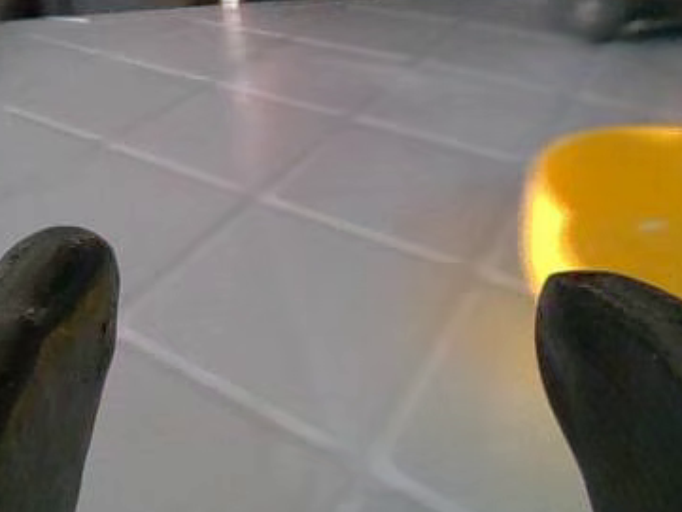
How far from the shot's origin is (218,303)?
0.282m

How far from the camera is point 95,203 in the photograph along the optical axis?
0.346m

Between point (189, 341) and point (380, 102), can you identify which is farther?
point (380, 102)

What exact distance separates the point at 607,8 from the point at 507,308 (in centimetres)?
36.4

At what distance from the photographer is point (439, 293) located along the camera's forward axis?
0.293m

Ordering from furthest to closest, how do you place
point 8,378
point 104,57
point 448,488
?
point 104,57, point 448,488, point 8,378

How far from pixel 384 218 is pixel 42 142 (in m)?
0.198

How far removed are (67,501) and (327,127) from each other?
0.362 m

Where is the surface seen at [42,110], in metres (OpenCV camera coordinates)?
(-0.180, -0.088, 0.447)

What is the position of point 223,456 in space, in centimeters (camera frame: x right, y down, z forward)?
(-3.4, 5.7, 22.0)

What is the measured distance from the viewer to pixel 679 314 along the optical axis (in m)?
0.085

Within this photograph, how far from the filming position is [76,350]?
0.267ft

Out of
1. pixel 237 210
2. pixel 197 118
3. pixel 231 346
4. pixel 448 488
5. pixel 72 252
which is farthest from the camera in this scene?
pixel 197 118

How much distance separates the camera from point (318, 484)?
213 mm

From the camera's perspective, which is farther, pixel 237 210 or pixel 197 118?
pixel 197 118

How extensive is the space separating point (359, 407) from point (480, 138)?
222 mm

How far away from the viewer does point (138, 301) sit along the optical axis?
282 mm

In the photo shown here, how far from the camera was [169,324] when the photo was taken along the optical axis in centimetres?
27.1

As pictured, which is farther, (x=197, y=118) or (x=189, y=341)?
(x=197, y=118)

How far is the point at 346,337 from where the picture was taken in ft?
0.881

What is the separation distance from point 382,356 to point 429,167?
152 mm

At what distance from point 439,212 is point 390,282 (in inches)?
2.43

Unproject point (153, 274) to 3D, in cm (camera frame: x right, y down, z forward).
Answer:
(-7.3, 0.7, 29.7)
